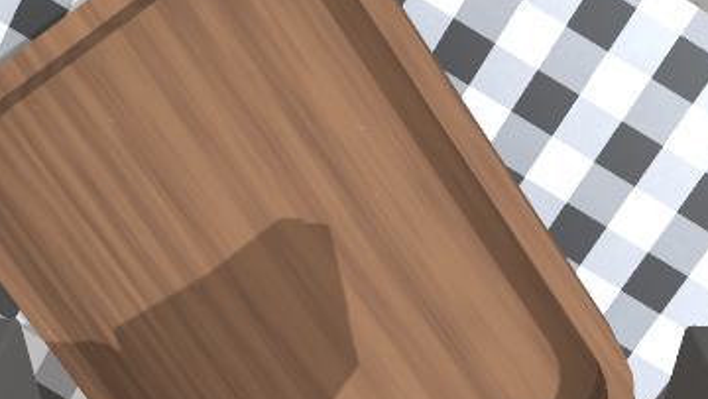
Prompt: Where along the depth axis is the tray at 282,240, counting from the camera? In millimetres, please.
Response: Roughly 199 millimetres.

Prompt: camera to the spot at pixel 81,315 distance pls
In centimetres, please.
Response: Roughly 20.6 centimetres.

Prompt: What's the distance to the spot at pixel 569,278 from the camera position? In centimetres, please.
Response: Roughly 17.9 centimetres.

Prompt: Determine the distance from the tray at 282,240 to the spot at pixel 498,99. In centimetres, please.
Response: Roughly 6.2 centimetres.

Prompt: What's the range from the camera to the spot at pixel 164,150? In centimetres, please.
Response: Roughly 19.7 centimetres.

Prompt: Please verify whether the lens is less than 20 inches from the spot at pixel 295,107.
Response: Yes.

